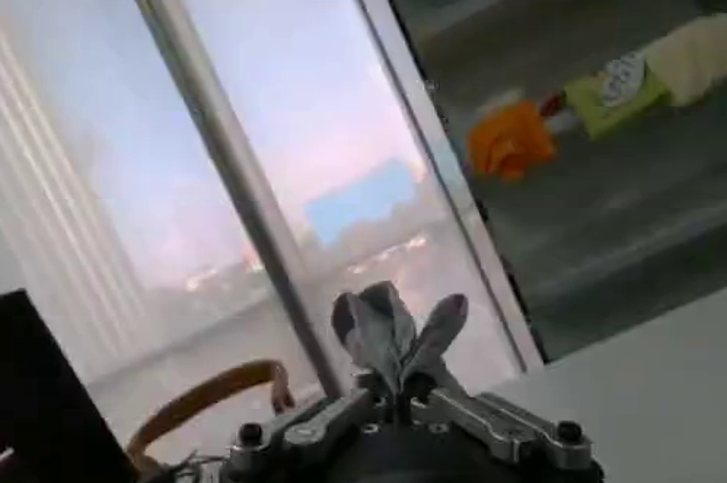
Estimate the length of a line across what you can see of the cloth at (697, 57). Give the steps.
Real span ≈ 15.2 cm
Edges: (680, 28), (714, 86)
Span in pixels = √((714 - 680)² + (86 - 28)²) = 67 px
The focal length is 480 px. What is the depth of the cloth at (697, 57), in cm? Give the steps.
Distance from the camera = focal length × real span / span in pixels = 480 × 15.2 / 67 = 108.9 cm
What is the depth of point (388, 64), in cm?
164.7
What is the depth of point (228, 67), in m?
1.743
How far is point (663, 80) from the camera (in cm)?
107.5
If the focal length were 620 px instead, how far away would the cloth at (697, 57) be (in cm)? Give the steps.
Distance from the camera = focal length × real span / span in pixels = 620 × 15.2 / 67 = 140.7 cm
